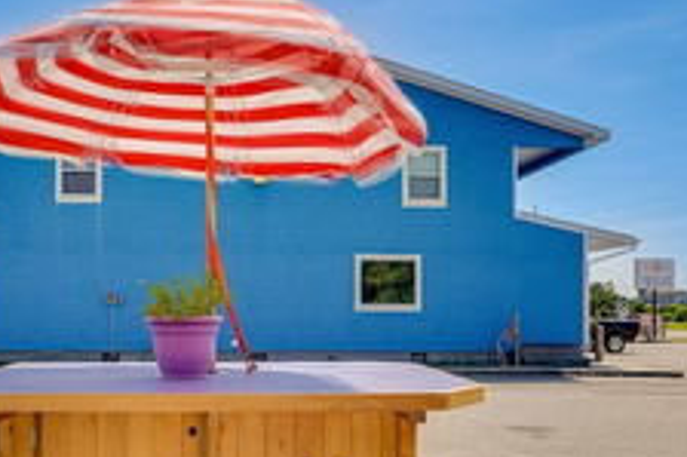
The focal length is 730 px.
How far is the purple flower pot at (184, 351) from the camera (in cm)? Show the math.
Edges: (148, 323), (221, 323)
Real size ≈ 31.2 cm
Size in the image = 221 - 148 = 73 px
Depth = focal length · real size / size in the image = 730 · 31.2 / 73 = 312.0 cm
